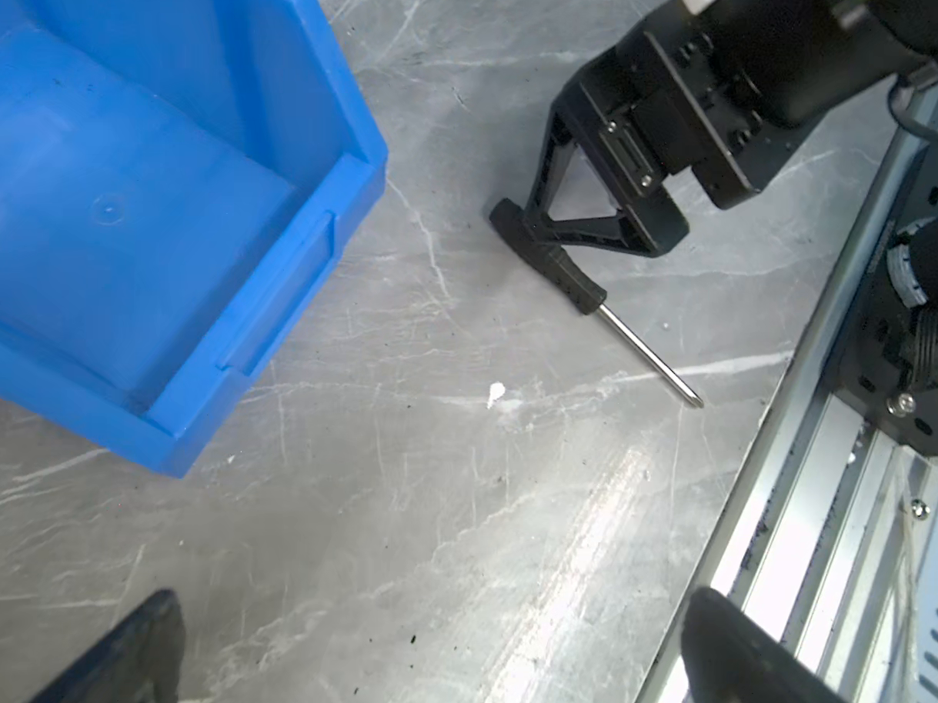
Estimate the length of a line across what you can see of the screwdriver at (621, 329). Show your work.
Actual size ≈ 14.5 cm
Opposite edges: (494, 207), (701, 406)
Size in the image = √((701 - 494)² + (406 - 207)²) = 287 px
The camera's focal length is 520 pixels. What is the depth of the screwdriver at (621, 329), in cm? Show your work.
Depth = focal length × actual size / size in the image = 520 × 14.5 / 287 = 26.3 cm
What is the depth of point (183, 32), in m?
0.221
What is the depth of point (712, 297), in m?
0.289
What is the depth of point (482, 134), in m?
0.305
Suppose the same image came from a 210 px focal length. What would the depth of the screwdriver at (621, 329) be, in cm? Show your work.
Depth = focal length × actual size / size in the image = 210 × 14.5 / 287 = 10.6 cm
